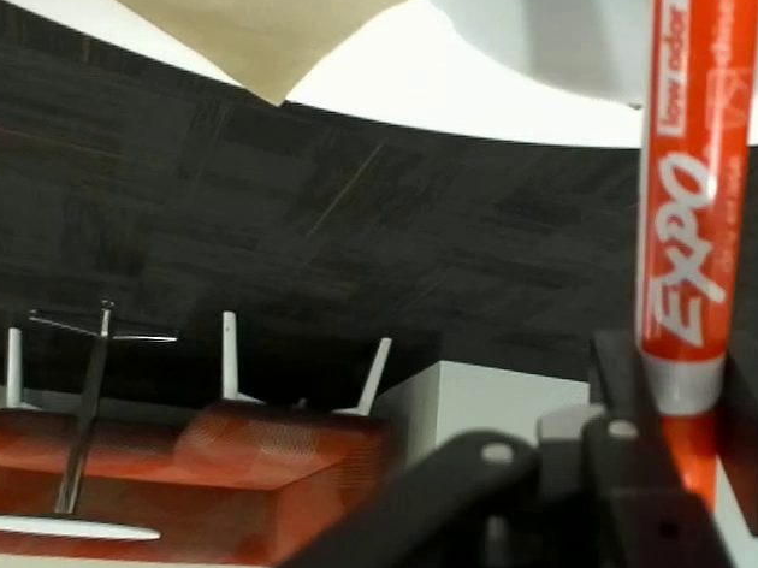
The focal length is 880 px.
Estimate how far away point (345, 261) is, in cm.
268.7
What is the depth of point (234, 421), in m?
3.594
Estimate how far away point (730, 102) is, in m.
0.128
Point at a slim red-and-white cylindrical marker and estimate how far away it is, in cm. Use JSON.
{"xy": [699, 172], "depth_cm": 13.4}
